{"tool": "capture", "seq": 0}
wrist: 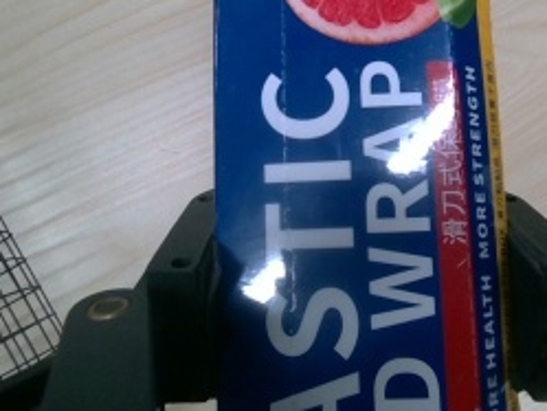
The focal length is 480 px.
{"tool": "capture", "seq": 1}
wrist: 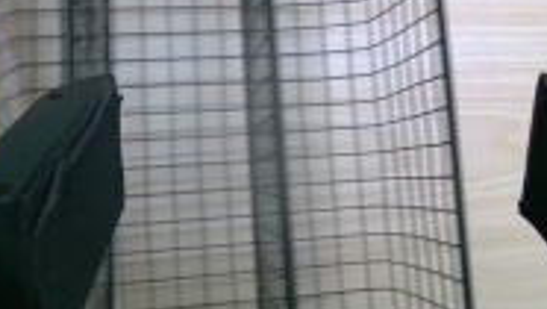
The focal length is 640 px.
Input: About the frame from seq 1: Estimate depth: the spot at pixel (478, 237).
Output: That's 36.3 cm.
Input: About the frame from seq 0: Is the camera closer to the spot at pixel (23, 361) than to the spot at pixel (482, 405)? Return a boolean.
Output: False
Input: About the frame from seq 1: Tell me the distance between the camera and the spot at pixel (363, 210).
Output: It's about 35.2 cm away.
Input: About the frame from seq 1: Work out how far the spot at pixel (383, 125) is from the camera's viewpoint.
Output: I'd say 35.6 cm.
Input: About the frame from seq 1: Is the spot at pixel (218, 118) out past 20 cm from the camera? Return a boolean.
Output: True
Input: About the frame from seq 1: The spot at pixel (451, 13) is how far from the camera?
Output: Roughly 36.6 cm from the viewpoint.
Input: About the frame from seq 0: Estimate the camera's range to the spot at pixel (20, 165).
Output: It's roughly 25.3 cm from the lens.
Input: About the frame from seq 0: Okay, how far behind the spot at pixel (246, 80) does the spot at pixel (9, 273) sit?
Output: Around 18.3 cm deeper.
